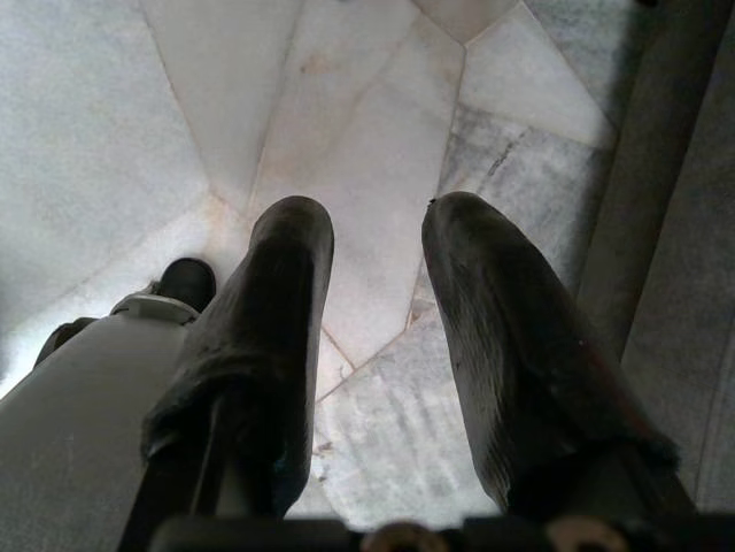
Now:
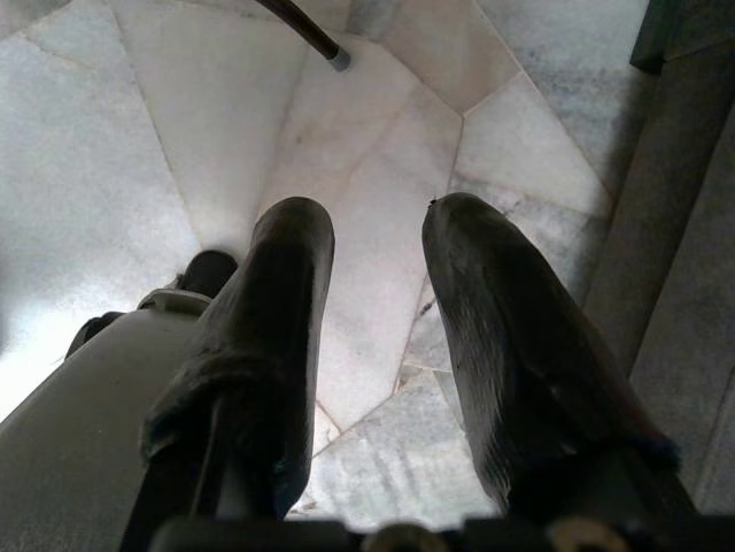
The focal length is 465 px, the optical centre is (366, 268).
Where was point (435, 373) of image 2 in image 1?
hidden
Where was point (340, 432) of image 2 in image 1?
[353, 369]
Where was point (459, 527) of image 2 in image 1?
on the gripper
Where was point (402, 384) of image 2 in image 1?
[414, 319]
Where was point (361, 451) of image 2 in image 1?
[375, 389]
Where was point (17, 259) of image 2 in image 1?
[22, 189]
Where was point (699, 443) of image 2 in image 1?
[725, 312]
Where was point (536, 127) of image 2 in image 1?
[537, 57]
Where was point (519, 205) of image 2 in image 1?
[524, 136]
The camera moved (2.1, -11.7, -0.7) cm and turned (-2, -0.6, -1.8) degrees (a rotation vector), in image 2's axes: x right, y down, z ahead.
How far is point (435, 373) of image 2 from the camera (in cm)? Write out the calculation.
In image 1: hidden, so can't triangulate
Depth ≈ 68.2 cm
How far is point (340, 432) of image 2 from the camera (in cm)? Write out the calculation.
In image 1: (353, 369)
Lens distortion: small
With the camera's turn undone = (353, 369) rotated by (2, 0.6, 1.8) degrees = (355, 352)
Shift in y = 352 - 432 = -80 px
Pixels from centre = 352 - 268 = 84 px
Depth = (focal length * move down - pixels from centre * move ahead) / shift = (465 * (-11.7) - 84 * (-0.7)) / (-80) = (-5440.5 - (-58.8)) / (-80) = -5381.7 / (-80) = 67.3 cm
